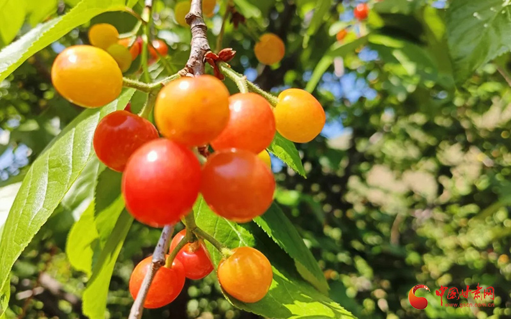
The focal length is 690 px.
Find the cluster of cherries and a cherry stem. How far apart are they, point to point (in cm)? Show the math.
Cluster of cherries: pixel (180, 161), depth ≈ 14.0 cm
Cherry stem: pixel (246, 82), depth ≈ 17.3 cm
Gap in the image plane ≈ 2.4 cm
Depth gap = 17.3 - 14.0 = 3.3 cm
Distance = √(gap in the image plane² + depth gap²) = √(2.4² + 3.3²) = 4.1 cm
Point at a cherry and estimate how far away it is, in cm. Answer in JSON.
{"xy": [161, 182], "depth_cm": 13.8}
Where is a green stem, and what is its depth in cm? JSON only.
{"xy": [145, 40], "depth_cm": 23.3}
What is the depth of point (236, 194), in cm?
14.1
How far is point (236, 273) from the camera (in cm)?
17.4
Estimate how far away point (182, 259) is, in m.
0.194
